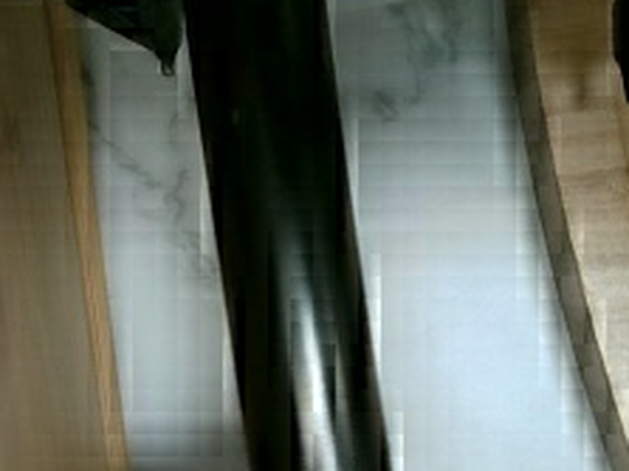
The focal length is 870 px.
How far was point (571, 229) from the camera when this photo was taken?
0.199 metres

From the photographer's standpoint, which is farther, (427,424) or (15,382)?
(427,424)

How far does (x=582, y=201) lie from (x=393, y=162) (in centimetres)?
4.4

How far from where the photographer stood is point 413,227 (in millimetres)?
216

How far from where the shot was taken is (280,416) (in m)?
0.118

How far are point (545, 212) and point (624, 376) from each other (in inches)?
1.59

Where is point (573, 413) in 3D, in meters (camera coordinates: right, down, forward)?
(0.062, 0.043, 0.216)

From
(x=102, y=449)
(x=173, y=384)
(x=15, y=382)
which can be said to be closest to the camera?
(x=15, y=382)

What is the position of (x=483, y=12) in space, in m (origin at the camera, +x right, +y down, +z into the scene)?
(0.040, -0.054, 0.216)

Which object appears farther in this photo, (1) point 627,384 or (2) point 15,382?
(1) point 627,384

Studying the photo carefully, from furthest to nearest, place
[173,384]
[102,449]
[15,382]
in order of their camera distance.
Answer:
[173,384], [102,449], [15,382]

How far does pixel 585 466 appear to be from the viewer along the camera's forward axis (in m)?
0.215

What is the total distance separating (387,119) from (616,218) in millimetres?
57

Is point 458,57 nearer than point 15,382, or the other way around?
point 15,382

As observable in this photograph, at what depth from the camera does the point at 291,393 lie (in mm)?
117

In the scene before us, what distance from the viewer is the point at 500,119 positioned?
216 millimetres

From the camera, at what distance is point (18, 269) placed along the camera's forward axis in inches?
6.12

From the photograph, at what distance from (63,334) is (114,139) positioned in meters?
0.060

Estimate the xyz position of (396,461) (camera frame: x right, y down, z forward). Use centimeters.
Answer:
(2.0, 5.5, 21.7)

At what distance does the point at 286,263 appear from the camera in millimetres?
117

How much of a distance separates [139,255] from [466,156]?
84 millimetres

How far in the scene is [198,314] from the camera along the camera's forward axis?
0.217 m

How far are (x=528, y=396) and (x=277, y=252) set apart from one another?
4.71 inches
